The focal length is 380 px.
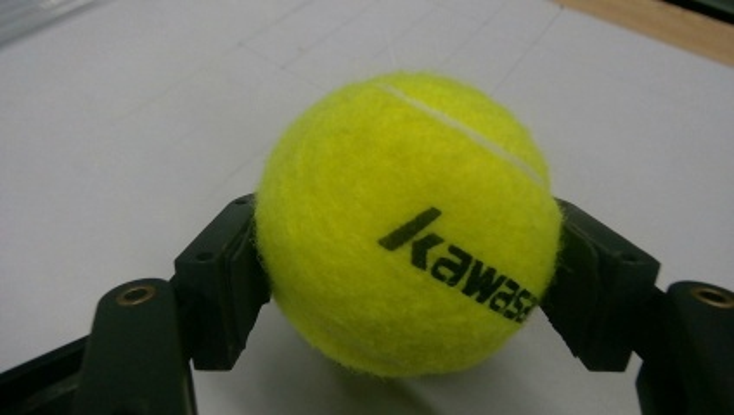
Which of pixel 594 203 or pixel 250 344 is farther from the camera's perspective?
pixel 594 203

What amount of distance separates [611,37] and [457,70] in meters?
0.102

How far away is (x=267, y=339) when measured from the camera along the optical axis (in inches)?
4.49

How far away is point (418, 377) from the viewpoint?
4.35 inches

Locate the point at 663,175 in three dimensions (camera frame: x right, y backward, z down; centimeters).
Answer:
(12.7, -15.9, -1.3)

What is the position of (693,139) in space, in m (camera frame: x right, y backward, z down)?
(0.151, -0.172, -0.031)

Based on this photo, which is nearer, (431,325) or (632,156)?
(431,325)

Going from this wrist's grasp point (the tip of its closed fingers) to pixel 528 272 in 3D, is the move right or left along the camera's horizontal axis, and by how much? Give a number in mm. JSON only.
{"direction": "right", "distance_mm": 17}

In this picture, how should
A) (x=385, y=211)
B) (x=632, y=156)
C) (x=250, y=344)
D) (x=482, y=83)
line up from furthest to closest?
(x=482, y=83) → (x=632, y=156) → (x=250, y=344) → (x=385, y=211)

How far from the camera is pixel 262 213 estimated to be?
65mm

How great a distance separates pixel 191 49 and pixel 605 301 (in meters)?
0.203

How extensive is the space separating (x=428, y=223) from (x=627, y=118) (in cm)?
17.5

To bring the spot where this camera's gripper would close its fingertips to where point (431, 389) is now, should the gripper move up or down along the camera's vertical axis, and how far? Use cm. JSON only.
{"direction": "down", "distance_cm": 4.7}

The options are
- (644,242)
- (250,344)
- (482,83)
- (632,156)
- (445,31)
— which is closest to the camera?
(250,344)

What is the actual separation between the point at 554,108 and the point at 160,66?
19.0cm

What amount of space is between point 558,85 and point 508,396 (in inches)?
5.92

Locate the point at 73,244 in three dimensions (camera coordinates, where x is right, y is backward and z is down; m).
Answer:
(-0.100, -0.128, 0.013)

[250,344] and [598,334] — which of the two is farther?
[250,344]

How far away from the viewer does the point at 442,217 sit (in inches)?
2.08

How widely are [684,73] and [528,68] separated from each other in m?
0.085

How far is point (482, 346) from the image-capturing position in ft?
0.207

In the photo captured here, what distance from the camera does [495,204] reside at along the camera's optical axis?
55mm

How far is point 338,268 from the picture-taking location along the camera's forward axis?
55 mm

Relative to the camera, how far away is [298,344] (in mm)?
114

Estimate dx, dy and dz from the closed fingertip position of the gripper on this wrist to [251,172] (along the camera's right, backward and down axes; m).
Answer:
(-0.054, -0.036, -0.020)

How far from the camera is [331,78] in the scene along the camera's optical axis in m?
0.181

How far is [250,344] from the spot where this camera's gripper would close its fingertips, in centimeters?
5.6
